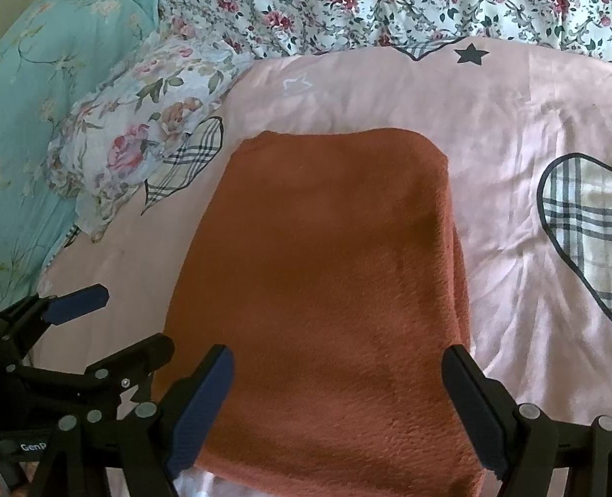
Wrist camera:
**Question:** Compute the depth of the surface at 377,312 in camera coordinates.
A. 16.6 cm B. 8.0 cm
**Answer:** A

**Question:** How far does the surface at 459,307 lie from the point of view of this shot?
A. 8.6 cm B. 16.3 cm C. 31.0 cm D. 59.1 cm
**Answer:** B

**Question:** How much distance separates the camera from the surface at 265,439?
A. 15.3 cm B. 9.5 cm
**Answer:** A

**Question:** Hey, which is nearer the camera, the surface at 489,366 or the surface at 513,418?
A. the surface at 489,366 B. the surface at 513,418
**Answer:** B

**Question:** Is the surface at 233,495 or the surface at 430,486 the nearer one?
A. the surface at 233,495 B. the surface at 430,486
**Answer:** B

